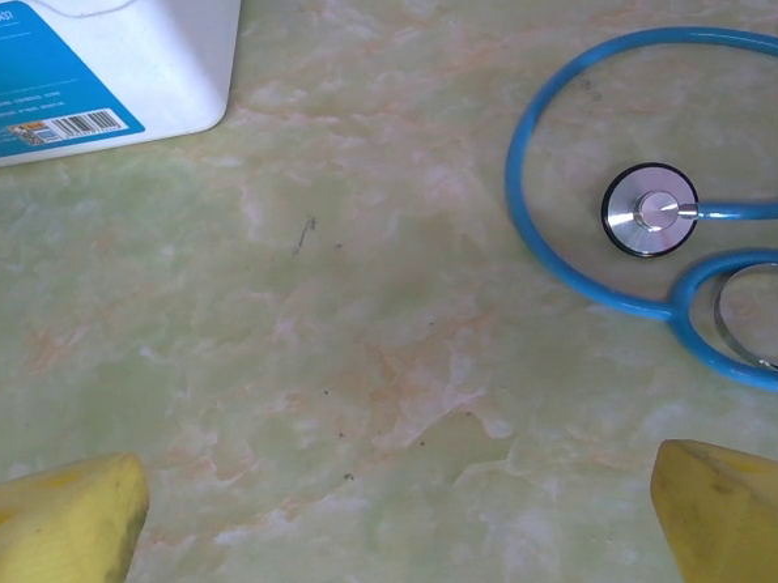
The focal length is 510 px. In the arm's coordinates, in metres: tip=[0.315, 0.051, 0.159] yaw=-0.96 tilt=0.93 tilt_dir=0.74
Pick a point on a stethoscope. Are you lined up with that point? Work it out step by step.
Stethoscope: pixel (653, 209)
Spot straight below the gripper: (458, 510)
Error right in the picture ~ 0.104 m
Error up in the picture ~ 0.126 m
Picture right, in the arm's axes = (cos(yaw), sin(yaw)) = (cos(-0.96), sin(-0.96)) = (0.574, -0.819)
Picture up, in the arm's axes = (-sin(yaw), cos(yaw)) = (0.819, 0.574)
Move = error right * picture right + error up * picture up = 0.104 * (0.574, -0.819) + 0.126 * (0.819, 0.574) = (0.163, -0.013) m
New position = tip + move = (0.315, 0.051) + (0.163, -0.013) = (0.478, 0.038) m
Distance to move = sqrt(0.163**2 + (-0.013)**2) = 0.164 m
Lined up (within 0.02 m)? 0.164 >= 0.02, so no
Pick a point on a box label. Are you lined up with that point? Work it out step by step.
Box label: pixel (34, 98)
Spot straight below the gripper: (458, 510)
Error right in the picture ~ -0.225 m
Error up in the picture ~ 0.223 m
Picture right, in the arm's axes = (cos(yaw), sin(yaw)) = (cos(-0.96), sin(-0.96)) = (0.574, -0.819)
Picture up, in the arm's axes = (-sin(yaw), cos(yaw)) = (0.819, 0.574)
Move = error right * picture right + error up * picture up = -0.225 * (0.574, -0.819) + 0.223 * (0.819, 0.574) = (0.053, 0.312) m
New position = tip + move = (0.315, 0.051) + (0.053, 0.312) = (0.368, 0.363) m
Distance to move = sqrt(0.053**2 + 0.312**2) = 0.316 m
Lined up (within 0.02 m)? 0.316 >= 0.02, so no
